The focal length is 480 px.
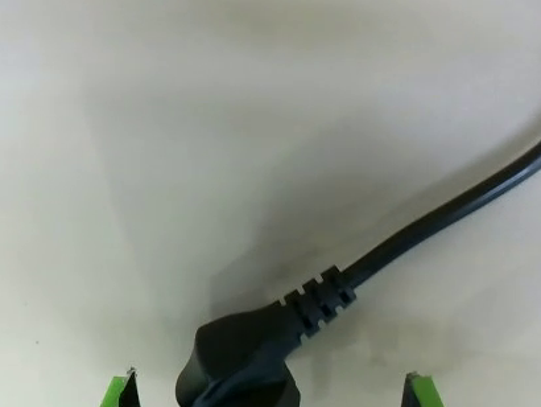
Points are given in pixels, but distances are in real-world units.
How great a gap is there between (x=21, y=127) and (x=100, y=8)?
5.2cm

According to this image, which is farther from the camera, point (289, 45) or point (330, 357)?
point (330, 357)

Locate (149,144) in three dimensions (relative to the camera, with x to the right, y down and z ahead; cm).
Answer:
(-3.9, -2.0, 15.2)

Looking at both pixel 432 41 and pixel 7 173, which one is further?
pixel 7 173

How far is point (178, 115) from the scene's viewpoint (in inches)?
5.82

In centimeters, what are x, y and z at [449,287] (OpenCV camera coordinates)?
(5.9, 2.7, 14.8)

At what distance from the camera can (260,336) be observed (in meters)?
0.14

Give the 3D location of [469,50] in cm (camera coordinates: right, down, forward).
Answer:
(5.9, -4.6, 13.0)

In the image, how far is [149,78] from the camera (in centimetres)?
14.6

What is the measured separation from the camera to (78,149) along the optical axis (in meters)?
0.16

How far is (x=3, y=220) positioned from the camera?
0.17 meters

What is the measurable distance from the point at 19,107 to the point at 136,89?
4.8 cm

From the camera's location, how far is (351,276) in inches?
5.50

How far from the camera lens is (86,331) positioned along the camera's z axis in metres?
0.17

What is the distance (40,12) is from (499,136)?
0.16 metres

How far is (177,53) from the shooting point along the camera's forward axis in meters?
0.14

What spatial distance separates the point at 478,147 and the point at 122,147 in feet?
0.37

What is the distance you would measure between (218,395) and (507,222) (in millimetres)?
106

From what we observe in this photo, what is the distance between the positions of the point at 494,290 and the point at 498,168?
0.134 feet

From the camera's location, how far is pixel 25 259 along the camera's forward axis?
17.1 cm
